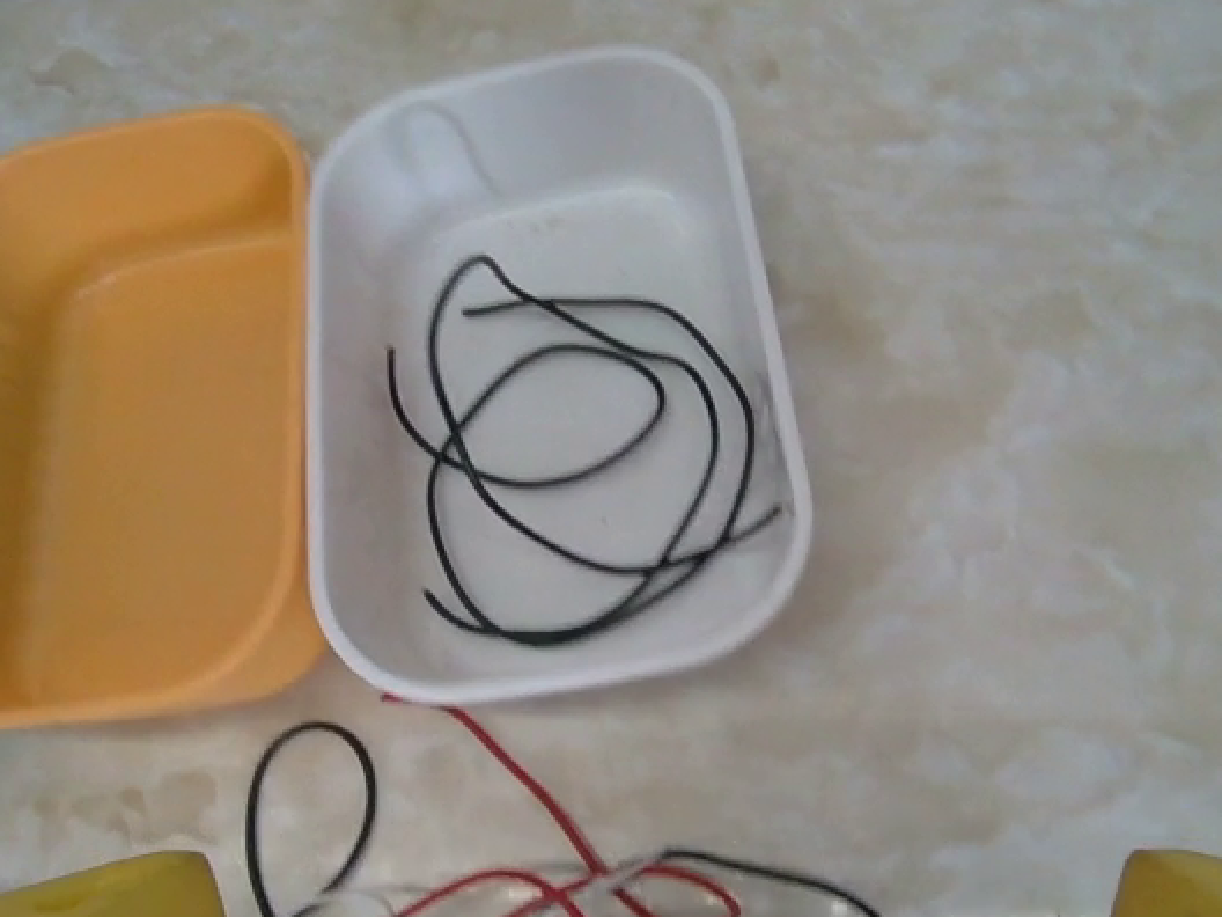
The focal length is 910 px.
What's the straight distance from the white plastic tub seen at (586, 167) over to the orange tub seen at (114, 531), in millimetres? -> 253 millimetres
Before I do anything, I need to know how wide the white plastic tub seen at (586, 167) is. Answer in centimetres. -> 16.1 centimetres
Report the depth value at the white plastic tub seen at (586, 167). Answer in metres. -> 0.392 metres
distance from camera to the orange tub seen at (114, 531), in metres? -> 0.381 metres
